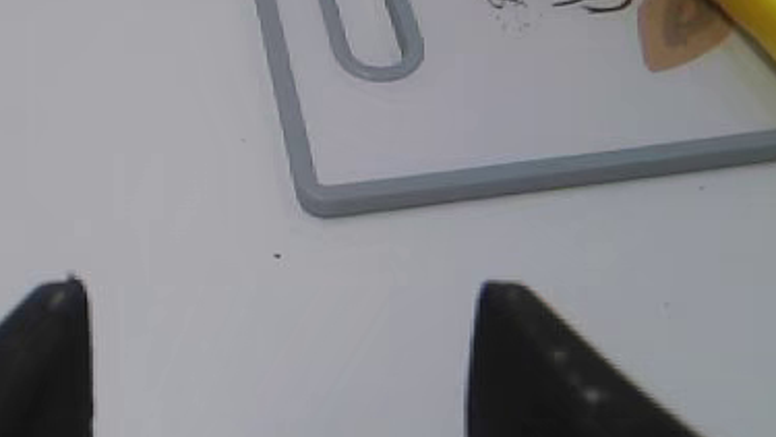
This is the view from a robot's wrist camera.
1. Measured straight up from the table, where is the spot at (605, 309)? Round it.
~0 cm
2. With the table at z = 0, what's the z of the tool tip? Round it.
~22 cm
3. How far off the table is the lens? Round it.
~34 cm
